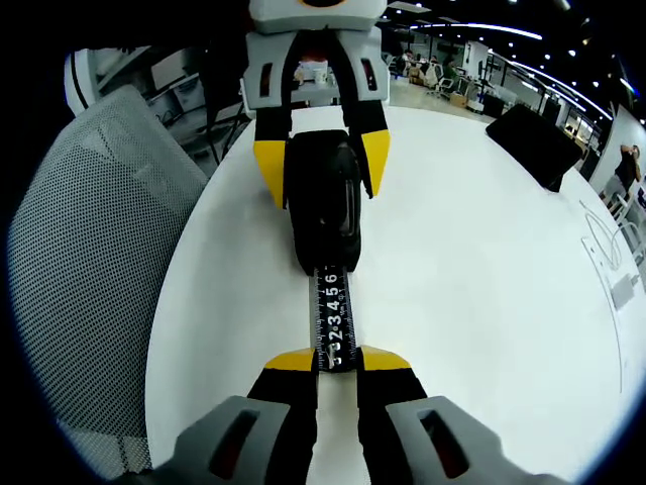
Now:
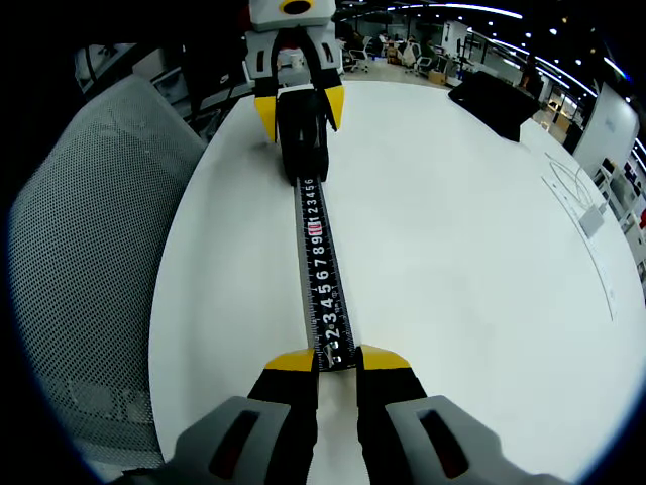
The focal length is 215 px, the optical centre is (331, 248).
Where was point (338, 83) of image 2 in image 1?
[383, 125]
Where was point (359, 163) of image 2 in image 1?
[395, 238]
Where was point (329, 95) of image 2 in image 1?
[367, 145]
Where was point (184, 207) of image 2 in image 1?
[171, 272]
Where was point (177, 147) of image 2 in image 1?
[169, 181]
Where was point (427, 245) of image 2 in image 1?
[467, 370]
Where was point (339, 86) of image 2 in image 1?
[384, 131]
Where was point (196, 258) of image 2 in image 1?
[183, 354]
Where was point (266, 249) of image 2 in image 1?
hidden
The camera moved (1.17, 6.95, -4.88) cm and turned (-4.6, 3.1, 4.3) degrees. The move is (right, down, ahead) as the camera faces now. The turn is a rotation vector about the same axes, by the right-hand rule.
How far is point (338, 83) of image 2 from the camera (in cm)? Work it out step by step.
Same point in image 1: (383, 125)
Lens distortion: too large to triangulate
Depth ≈ 16.6 cm
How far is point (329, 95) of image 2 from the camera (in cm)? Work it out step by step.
Same point in image 1: (367, 145)
Lens distortion: too large to triangulate
Depth ≈ 17.1 cm
